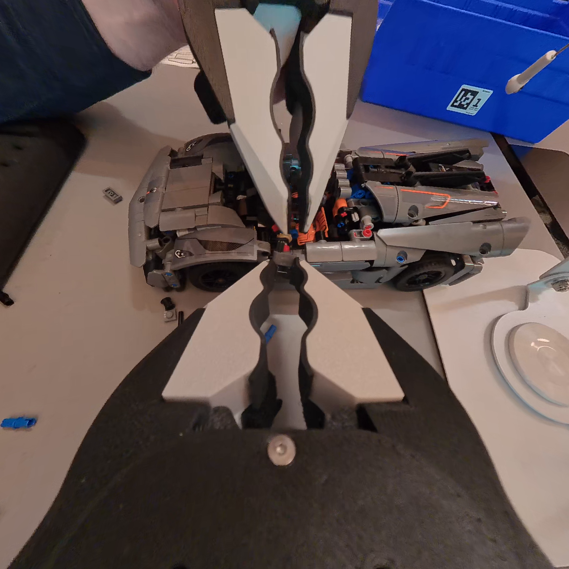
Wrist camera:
Operator: the surface at (109, 241) further than 46 centimeters from cam
Robot: no
Operator: Of the two, the white plate at pixel (505, 363) and the blue bin at pixel (462, 61), which is closest to the camera? Answer in a sentence.
Robot: The white plate is closer.
Operator: Find the distance between the surface at (526, 232) and the blue pin at pixel (18, 422). Answer in centimetres. Tell me briefly.
Robot: Looks like 33.8 centimeters.
Operator: Is the white tabletop at pixel (61, 354) further away from the camera than the blue pin at pixel (18, 422)?
Robot: yes
Operator: How much distance separates the camera from the surface at (38, 448) (centimetres)? Answer in a sentence.
Robot: The camera is 13.5 centimeters from the surface at (38, 448).
